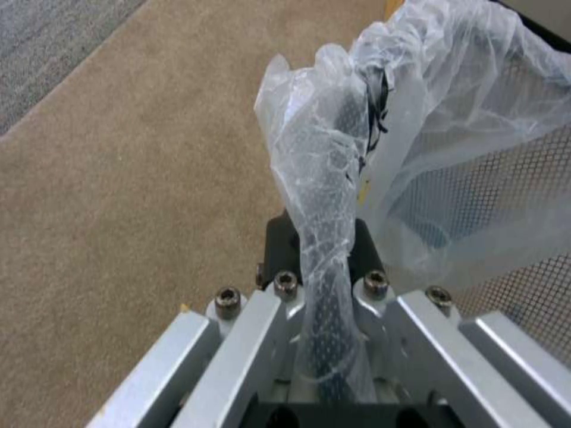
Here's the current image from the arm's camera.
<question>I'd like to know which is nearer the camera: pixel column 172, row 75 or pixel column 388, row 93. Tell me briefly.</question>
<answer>Pixel column 388, row 93.</answer>
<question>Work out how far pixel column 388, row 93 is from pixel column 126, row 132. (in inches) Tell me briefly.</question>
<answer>Around 18.2 inches, point to point.</answer>
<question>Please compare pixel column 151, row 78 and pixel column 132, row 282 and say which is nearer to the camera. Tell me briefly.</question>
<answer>pixel column 132, row 282</answer>
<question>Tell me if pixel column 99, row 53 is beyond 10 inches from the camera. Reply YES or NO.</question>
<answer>YES</answer>
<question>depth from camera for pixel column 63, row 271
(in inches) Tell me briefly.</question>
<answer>About 14.2 inches from the camera.</answer>
